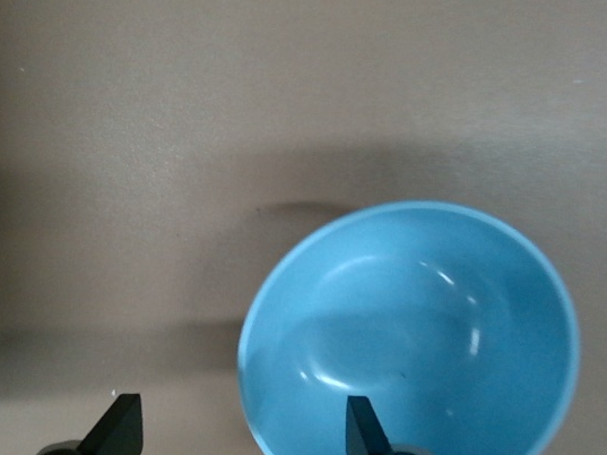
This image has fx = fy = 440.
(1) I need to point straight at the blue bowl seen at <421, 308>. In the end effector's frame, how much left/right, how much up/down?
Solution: You'd move 8.4 cm to the right and 3.5 cm up.
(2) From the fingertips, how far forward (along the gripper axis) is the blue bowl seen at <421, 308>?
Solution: 5.4 cm ahead.
